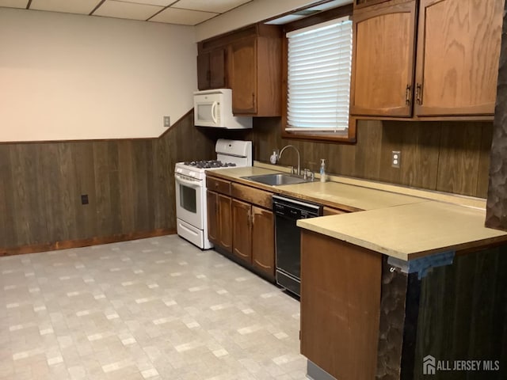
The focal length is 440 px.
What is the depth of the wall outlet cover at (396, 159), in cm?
325.0
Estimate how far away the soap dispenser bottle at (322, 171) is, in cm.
382.4
